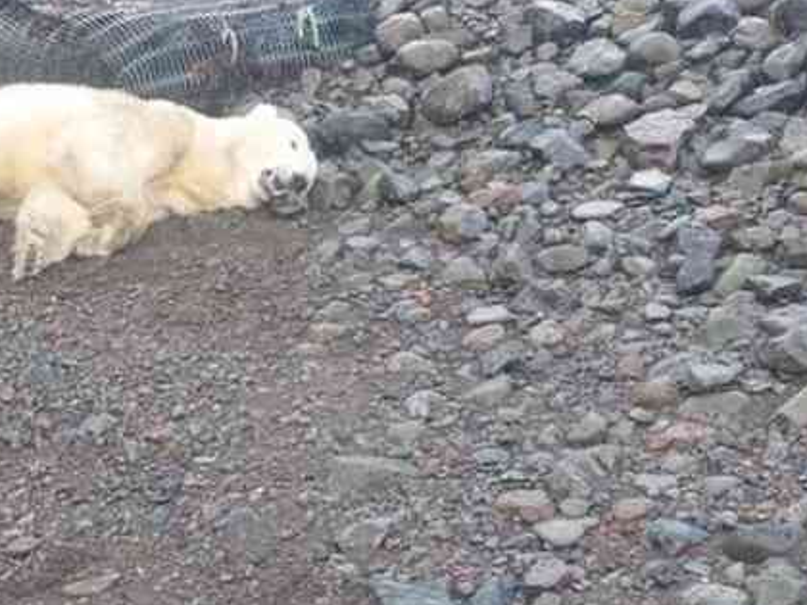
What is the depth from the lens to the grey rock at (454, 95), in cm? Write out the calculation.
Edge pixels: (417, 111), (493, 80)
Physical size across the view ≈ 37.1 cm
Size in the image = sqrt((493 - 417)^2 + (111 - 80)^2) = 82 px
Focal length ≈ 1550 px
Depth = focal length * physical size / size in the image = 1550 * 37.1 / 82 = 701.3 cm
